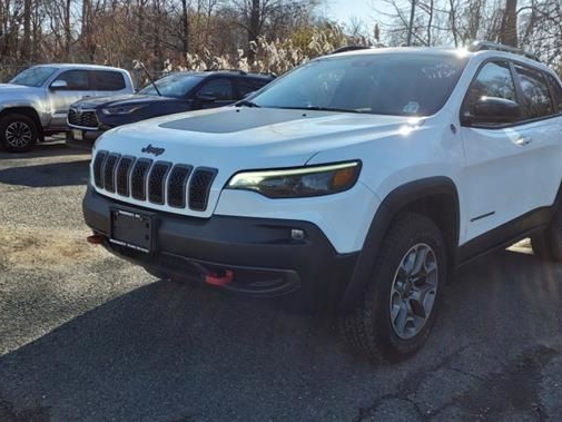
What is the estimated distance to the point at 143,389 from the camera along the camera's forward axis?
293cm

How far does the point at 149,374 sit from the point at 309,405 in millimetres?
869

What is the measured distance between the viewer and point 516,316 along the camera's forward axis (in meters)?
3.97

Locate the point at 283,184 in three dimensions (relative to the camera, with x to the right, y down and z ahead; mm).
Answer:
(10, -124, 2692)

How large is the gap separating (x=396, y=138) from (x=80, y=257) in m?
3.02

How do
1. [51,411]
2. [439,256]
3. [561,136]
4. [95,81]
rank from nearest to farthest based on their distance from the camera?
[51,411] < [439,256] < [561,136] < [95,81]

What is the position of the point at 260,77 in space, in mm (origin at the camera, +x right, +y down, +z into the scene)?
(-368, -2457, 10706)

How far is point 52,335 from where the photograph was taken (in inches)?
136

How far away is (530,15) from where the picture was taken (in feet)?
57.9

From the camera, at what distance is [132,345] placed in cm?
338

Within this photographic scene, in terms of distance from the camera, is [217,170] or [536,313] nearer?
[217,170]

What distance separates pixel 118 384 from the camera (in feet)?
9.72

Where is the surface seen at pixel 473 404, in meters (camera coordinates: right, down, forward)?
(0.95, 0.96, 2.86)

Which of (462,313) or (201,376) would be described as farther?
(462,313)

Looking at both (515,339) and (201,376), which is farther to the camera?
(515,339)

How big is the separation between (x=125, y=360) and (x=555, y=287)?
3.34m

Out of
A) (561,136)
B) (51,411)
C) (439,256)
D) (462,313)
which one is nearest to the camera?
(51,411)

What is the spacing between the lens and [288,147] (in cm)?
280

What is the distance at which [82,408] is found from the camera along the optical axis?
274 cm

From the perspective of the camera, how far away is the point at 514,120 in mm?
4080

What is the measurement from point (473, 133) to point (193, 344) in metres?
2.13

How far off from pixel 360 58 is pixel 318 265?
2.20 meters

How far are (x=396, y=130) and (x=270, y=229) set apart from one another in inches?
37.9
